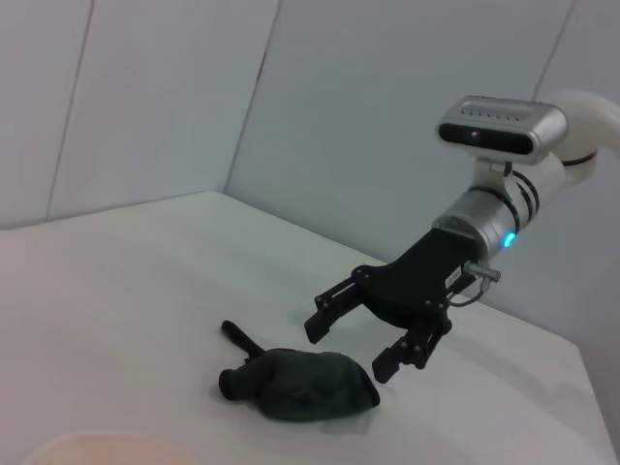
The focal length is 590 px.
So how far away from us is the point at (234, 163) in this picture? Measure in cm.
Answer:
95.4 cm.
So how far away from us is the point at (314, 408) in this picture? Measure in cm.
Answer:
42.9 cm.
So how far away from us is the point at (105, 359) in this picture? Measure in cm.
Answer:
42.3 cm.
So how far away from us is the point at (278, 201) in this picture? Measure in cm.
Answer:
94.2 cm.
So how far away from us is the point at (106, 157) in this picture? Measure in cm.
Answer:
65.9 cm.
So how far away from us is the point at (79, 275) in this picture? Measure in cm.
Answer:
52.9 cm.
